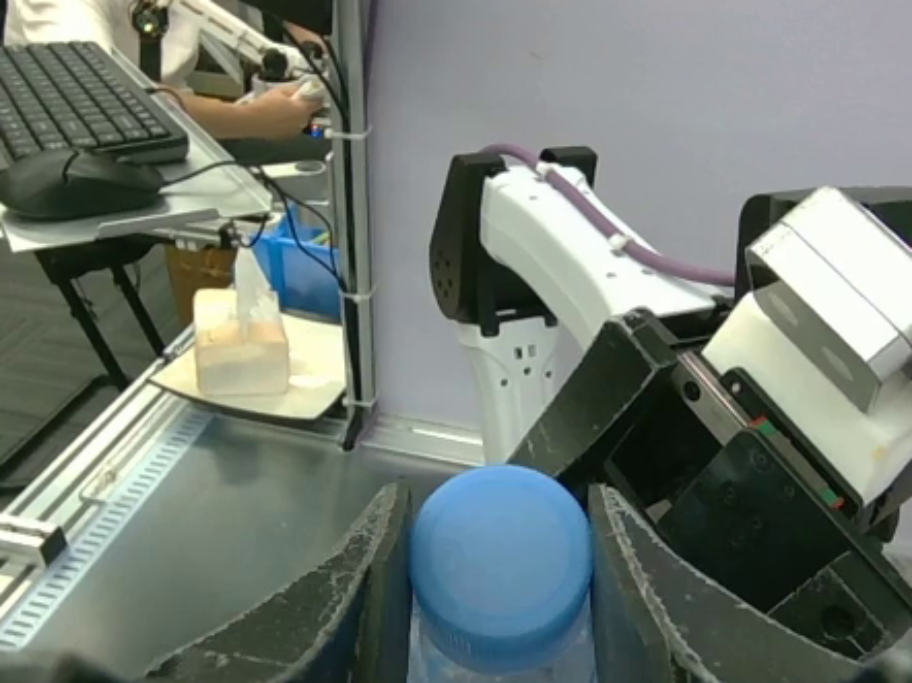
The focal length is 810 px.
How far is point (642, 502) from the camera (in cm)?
23.6
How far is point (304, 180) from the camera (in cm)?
79.4
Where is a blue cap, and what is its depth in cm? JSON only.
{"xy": [500, 539], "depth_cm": 13.2}
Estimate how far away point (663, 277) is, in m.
0.408
